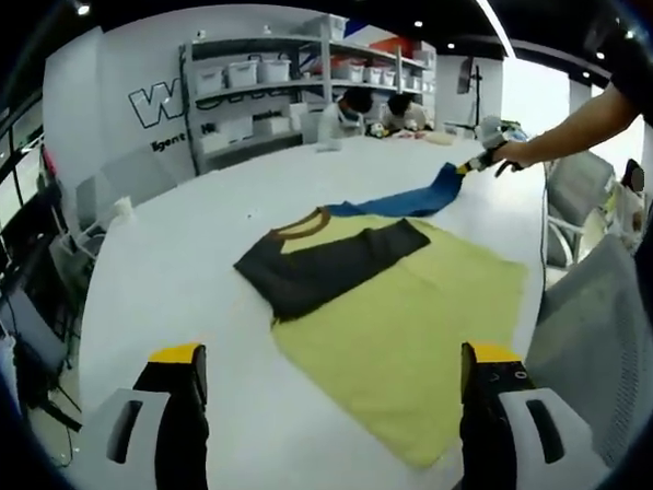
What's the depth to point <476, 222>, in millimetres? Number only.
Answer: 442
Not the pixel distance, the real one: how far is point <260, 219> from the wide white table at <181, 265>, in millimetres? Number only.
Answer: 208
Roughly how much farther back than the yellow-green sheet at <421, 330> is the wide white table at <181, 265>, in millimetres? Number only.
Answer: 141
